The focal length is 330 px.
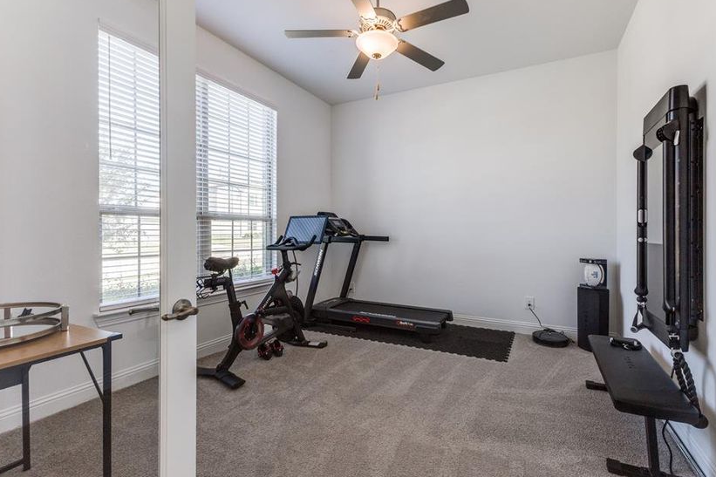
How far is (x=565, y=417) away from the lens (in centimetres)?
206

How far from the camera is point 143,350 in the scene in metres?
1.19

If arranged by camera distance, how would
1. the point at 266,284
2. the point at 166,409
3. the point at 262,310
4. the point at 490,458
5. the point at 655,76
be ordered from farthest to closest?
the point at 266,284, the point at 262,310, the point at 655,76, the point at 490,458, the point at 166,409

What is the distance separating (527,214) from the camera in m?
3.76

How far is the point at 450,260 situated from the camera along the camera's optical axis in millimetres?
4200

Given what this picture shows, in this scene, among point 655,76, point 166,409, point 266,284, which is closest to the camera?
point 166,409

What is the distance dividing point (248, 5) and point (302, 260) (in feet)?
9.23

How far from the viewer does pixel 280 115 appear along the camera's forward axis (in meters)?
4.12

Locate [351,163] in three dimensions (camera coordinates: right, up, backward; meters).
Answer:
(-0.09, 1.11, -4.92)

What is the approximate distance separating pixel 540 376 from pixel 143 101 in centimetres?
311

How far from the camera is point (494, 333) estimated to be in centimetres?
372

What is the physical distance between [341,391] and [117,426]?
56.9 inches

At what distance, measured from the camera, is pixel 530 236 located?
3746 mm

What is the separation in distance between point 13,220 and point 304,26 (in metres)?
2.73

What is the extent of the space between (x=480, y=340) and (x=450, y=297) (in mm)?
785

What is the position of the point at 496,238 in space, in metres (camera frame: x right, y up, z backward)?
(1.67, 0.00, -3.92)

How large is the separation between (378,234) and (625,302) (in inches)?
113

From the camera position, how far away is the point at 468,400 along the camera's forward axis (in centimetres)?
231

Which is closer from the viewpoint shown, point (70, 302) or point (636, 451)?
point (70, 302)

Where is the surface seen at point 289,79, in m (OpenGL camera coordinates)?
(-0.86, 2.00, -4.21)

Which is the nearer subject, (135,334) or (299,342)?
(135,334)

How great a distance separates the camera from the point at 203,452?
183cm

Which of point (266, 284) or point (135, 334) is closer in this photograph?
point (135, 334)
